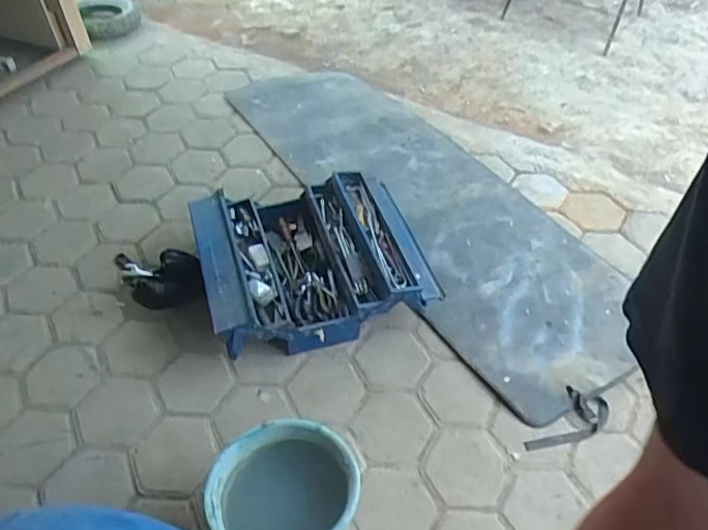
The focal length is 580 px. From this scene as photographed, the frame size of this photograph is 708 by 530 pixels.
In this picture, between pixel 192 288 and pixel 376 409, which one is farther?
pixel 192 288

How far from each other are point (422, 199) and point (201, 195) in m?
0.74

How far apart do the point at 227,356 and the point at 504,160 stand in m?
1.22

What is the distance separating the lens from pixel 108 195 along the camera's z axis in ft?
6.32

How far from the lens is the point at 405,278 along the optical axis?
1593 millimetres

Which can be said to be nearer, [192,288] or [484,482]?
[484,482]

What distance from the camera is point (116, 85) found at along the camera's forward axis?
2.25m

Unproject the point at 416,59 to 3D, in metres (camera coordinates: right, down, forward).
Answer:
(0.276, -0.904, 2.574)

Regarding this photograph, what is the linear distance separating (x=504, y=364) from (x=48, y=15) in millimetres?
1994

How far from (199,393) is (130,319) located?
324 mm

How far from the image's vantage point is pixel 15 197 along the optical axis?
6.222 ft

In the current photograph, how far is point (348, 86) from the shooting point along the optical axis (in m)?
2.39

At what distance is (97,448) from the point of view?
1.38m

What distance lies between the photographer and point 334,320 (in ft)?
5.01

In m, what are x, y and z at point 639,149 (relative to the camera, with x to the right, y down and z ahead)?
(1.084, -0.439, 2.223)

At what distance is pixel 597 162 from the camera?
2164 millimetres

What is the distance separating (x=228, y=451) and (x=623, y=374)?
1.02 m

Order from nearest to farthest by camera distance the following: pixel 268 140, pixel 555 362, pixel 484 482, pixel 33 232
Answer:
pixel 484 482 → pixel 555 362 → pixel 33 232 → pixel 268 140

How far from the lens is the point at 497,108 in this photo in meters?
2.40

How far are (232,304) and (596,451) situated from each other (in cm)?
94.3

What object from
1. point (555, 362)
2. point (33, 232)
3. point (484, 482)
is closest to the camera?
point (484, 482)

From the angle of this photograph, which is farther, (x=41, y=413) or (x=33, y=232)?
(x=33, y=232)

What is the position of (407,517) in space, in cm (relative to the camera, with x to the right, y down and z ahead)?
(12.0, 56.6, 131.3)
